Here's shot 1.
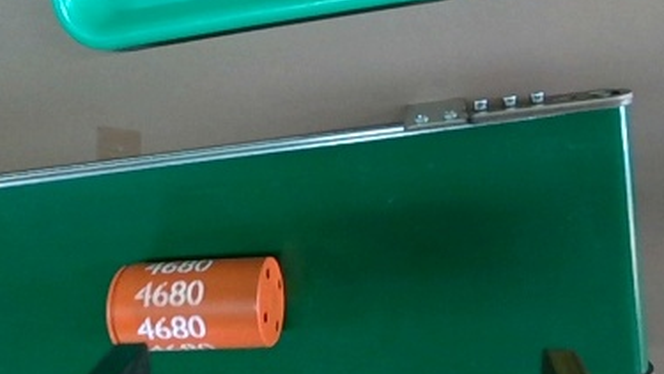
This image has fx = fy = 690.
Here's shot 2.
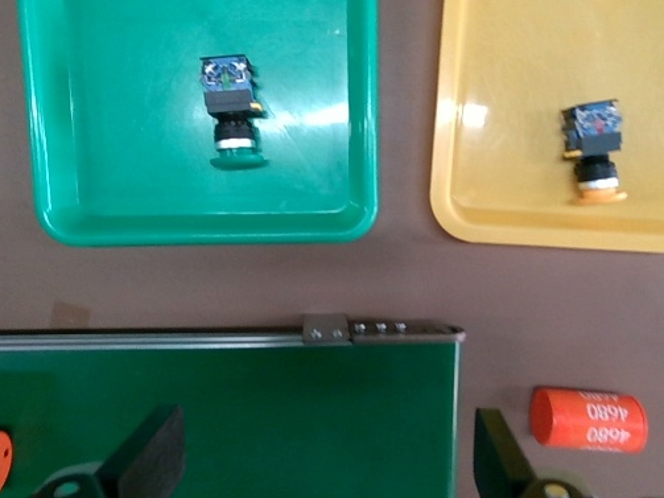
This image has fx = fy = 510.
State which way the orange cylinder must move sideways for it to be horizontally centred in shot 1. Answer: right
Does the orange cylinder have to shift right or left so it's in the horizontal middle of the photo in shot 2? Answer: left
